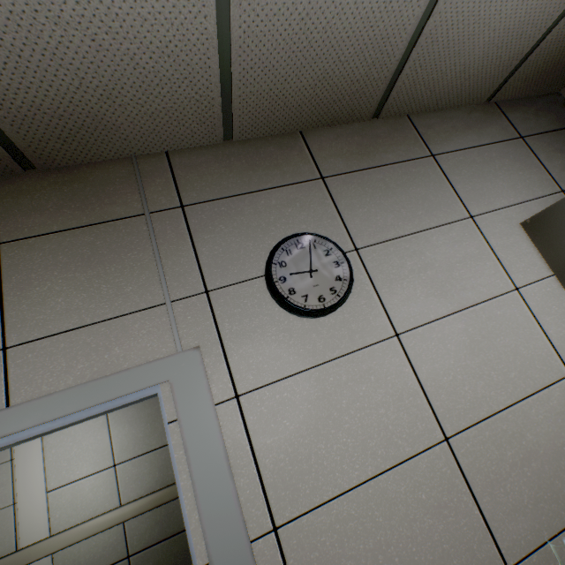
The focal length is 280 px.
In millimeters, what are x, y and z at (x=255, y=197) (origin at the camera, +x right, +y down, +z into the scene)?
(-148, -469, 1556)

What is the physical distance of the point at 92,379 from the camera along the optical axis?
1.14 metres

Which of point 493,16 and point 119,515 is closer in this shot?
point 493,16

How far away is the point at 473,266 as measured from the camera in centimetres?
161

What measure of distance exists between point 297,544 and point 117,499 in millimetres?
3692

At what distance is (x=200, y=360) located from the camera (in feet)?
3.95

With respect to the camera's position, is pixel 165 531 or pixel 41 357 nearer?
pixel 41 357

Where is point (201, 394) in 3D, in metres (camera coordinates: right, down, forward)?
(-0.33, 0.46, 1.16)

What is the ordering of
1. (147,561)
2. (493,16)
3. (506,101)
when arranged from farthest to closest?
(147,561) → (506,101) → (493,16)

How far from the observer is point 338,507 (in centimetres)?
111

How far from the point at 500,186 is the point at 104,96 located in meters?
2.30

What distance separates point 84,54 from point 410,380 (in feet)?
6.25

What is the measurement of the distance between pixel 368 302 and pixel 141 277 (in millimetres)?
1104

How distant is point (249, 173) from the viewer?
63.2 inches

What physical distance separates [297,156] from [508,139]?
1.60 meters

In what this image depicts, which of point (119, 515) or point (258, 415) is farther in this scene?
point (119, 515)

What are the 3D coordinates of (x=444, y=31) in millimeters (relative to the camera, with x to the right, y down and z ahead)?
(849, -1316, 1480)

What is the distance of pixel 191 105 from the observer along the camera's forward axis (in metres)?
1.38

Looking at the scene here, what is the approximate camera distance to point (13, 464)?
3496 mm

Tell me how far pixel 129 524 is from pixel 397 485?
3.92 meters

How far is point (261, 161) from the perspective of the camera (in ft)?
5.40

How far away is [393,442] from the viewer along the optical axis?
122cm

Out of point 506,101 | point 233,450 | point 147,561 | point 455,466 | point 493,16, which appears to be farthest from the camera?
point 147,561
